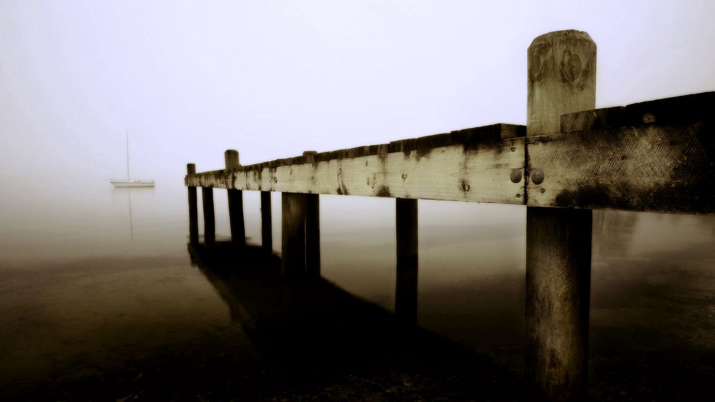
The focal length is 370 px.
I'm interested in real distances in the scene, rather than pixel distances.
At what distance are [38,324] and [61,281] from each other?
100 inches

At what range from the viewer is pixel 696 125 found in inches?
52.2

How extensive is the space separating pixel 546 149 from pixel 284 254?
5000mm

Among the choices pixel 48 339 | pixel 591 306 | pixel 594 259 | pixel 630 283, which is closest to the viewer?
pixel 48 339

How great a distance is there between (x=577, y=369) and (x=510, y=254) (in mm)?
6652

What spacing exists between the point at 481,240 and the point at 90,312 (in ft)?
28.5

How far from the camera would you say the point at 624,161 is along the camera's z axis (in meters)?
1.52

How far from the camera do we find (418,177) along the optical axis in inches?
103

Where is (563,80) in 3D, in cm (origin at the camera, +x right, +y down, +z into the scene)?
(102, -59, 182)

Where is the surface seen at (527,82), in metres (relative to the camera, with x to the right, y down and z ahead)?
(0.89, -0.62, 1.94)

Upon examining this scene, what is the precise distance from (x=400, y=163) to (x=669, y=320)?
4027 mm

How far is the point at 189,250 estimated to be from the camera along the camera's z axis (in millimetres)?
9695

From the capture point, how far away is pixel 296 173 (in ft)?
15.8

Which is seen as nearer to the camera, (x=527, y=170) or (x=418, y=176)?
(x=527, y=170)

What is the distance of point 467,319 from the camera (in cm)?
457

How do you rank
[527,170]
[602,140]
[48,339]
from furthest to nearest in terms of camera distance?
[48,339] > [527,170] > [602,140]

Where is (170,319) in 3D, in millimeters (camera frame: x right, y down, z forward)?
(-2406, 1521, 4750)

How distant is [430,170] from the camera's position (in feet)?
8.18

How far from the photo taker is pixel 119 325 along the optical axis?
454cm

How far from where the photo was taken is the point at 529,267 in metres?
2.12

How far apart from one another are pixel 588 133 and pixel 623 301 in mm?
4629

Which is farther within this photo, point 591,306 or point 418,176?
point 591,306

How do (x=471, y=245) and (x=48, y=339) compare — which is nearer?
(x=48, y=339)
